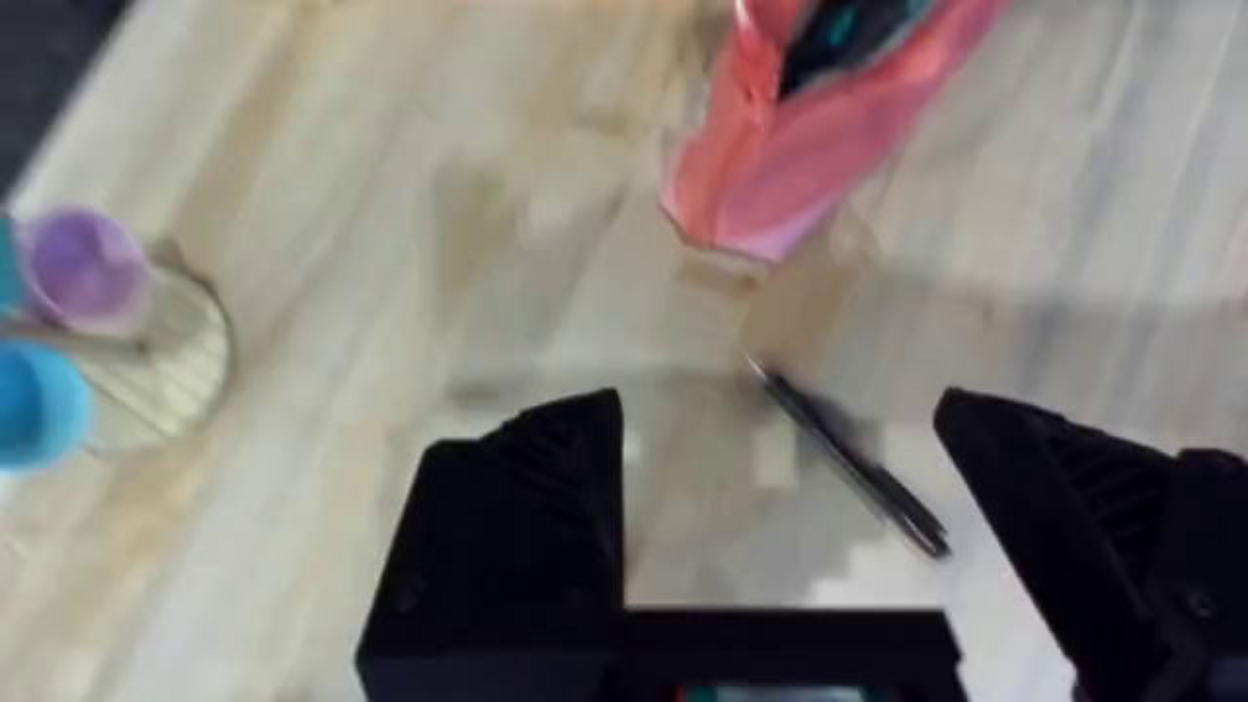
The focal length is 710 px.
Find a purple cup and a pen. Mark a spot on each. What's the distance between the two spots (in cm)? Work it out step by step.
Purple cup: pixel (80, 256), depth ≈ 34.3 cm
Pen: pixel (868, 476), depth ≈ 36.7 cm
Difference across the image ≈ 40.5 cm
Depth difference = 36.7 - 34.3 = 2.4 cm
Distance = sqrt(difference across the image^2 + depth difference^2) = sqrt(40.5^2 + 2.4^2) = 40.6 cm
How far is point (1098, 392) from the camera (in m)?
0.379
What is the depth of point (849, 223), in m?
0.395
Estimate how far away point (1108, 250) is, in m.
0.391
